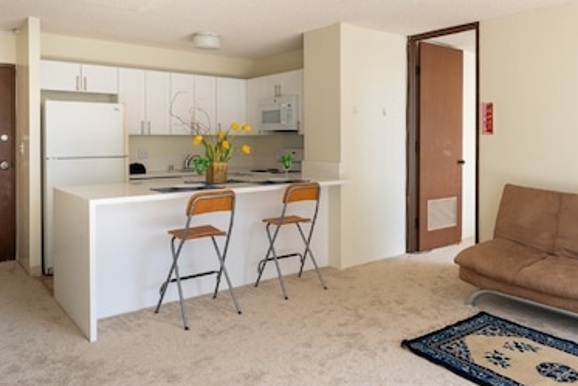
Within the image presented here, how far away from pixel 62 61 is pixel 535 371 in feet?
15.9

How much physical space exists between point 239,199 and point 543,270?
2356 mm

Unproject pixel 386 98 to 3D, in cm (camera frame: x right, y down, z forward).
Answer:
(102, -99, 477)

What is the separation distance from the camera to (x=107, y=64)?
526 centimetres

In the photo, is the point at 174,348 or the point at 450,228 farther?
the point at 450,228

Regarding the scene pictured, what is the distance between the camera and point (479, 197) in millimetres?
4286

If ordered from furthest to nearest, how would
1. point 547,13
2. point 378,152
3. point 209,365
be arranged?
point 378,152 > point 547,13 > point 209,365

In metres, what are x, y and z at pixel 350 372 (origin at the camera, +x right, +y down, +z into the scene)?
(0.34, 0.95, 2.63)

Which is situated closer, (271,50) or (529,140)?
(529,140)

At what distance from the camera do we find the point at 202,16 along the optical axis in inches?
161

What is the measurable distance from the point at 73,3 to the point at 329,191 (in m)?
2.73

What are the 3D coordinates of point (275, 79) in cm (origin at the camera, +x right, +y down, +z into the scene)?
(-16, -135, 551)

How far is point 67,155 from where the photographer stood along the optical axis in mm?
4619

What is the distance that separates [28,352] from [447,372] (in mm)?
2403

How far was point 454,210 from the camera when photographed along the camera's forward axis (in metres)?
5.42

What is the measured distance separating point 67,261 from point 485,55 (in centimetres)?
381

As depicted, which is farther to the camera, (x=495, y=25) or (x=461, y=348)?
(x=495, y=25)

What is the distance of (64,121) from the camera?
15.0ft

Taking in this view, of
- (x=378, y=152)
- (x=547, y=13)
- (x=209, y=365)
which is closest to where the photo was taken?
(x=209, y=365)

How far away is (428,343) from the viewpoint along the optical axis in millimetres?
2935

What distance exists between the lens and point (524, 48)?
3755 millimetres

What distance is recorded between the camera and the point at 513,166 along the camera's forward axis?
397 cm

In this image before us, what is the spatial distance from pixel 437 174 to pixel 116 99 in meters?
3.63
